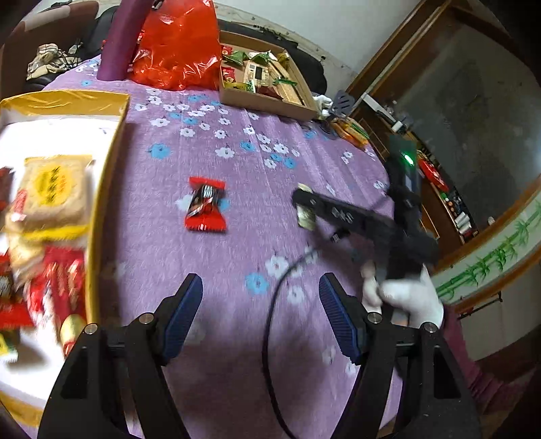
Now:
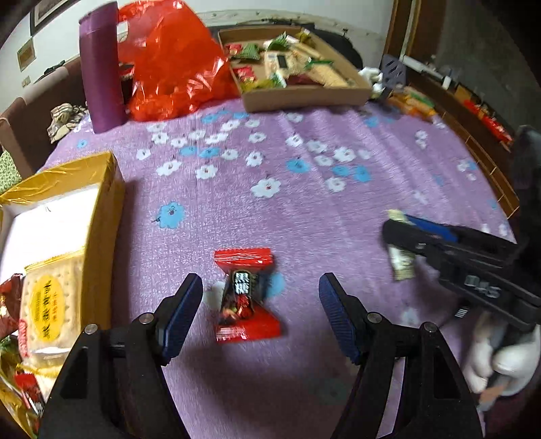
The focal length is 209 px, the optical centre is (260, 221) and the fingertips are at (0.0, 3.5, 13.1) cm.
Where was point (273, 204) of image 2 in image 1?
[228, 162]
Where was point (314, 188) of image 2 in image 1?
[256, 161]
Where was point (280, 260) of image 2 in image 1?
[228, 193]
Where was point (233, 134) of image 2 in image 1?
[208, 114]
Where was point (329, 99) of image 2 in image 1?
[282, 111]
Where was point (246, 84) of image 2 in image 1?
[227, 82]
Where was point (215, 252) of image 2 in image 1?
[189, 177]
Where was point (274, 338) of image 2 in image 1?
[220, 234]
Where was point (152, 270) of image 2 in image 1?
[142, 179]
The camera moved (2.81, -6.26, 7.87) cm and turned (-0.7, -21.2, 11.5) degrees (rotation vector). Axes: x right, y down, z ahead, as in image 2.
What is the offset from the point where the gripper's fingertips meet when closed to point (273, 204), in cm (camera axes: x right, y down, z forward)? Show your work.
In image 1: (228, 162)
Lens distortion: small
Without the rotation = (228, 162) rotated by (0.7, 21.2, -11.5) degrees = (294, 159)
Disparity in y = 159 − 204 = -45 px
Pixels from centre = 159 − 221 = -62 px
Depth = (focal length × move down − pixels from centre × move ahead) ÷ disparity = (209 × (-6.26) − (-62) × 7.87) ÷ (-45) = (-1308.34 − (-487.94)) ÷ (-45) = -820.4 ÷ (-45) = 18.2 cm
Right of the camera = (x − centre x) × depth ÷ focal length = (273 − 260) × 18.2 ÷ 209 = 1.1 cm
Down from the camera = (y − centre y) × depth ÷ focal length = (204 − 221) × 18.2 ÷ 209 = -1.5 cm
Offset = (right, down, depth) − fingertips = (1.1, -1.5, 18.2) − (0.0, 3.5, 13.1) = (1.1, -5.0, 5.1) cm
Between the fingers? no
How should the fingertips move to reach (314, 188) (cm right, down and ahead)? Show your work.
In image 1: (256, 161)
Lens distortion: small
Without the rotation = (256, 161) rotated by (0.7, 21.2, -11.5) degrees = (323, 149)
Disparity in y = 149 − 188 = -39 px
Pixels from centre = 149 − 221 = -72 px
Depth = (focal length × move down − pixels from centre × move ahead) ÷ disparity = (209 × (-6.26) − (-72) × 7.87) ÷ (-39) = (-1308.34 − (-566.64)) ÷ (-39) = -741.7 ÷ (-39) = 19.0 cm
Right of the camera ≈ 5.1 cm
Down from the camera ≈ -3.1 cm
Offset = (right, down, depth) − fingertips = (5.1, -3.1, 19.0) − (0.0, 3.5, 13.1) = (5.1, -6.6, 5.9) cm
Between the fingers? no
